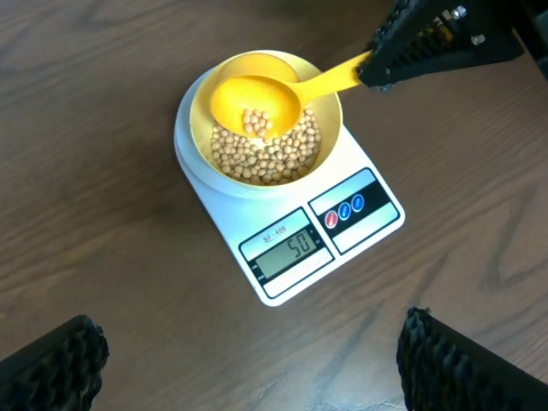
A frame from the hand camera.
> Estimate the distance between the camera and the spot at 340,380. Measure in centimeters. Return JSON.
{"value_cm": 31.3}
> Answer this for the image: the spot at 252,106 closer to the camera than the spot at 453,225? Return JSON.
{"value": true}
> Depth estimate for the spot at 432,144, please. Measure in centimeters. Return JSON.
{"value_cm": 37.9}
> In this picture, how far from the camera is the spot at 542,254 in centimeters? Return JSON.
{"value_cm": 35.2}
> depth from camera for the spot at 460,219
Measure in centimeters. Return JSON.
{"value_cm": 35.8}
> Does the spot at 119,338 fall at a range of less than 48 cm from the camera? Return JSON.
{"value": true}
